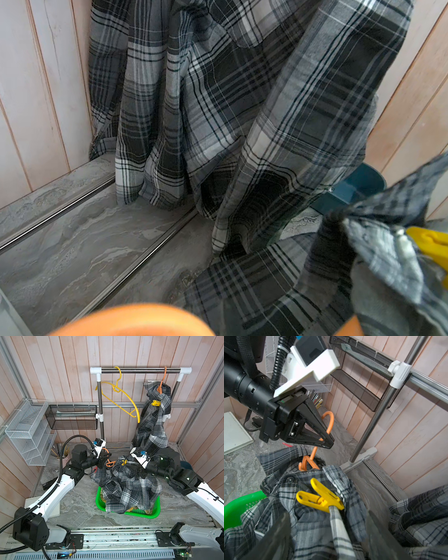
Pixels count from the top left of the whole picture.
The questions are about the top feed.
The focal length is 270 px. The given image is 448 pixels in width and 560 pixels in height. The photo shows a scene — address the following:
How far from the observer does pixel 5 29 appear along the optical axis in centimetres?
34.6

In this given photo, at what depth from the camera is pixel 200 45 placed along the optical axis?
304 millimetres

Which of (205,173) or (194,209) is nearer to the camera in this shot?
(205,173)

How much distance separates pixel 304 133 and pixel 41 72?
0.405 metres

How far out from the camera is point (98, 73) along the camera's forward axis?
1.471 ft

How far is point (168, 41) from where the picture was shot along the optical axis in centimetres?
30.2

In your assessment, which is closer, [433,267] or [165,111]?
[433,267]

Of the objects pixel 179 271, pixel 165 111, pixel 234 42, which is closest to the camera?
pixel 234 42

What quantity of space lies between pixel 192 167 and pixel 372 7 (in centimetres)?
25.2

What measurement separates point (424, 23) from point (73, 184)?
2.342 ft

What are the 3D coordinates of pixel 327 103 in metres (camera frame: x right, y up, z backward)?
(0.093, 0.055, -0.252)

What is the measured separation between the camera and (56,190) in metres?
0.485

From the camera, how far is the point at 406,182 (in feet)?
0.424

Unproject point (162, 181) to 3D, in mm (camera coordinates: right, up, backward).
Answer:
(-94, -19, -408)

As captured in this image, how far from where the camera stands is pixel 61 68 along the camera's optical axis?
43.0 cm

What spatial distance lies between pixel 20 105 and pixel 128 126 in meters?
0.187

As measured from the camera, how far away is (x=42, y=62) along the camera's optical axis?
0.402 meters
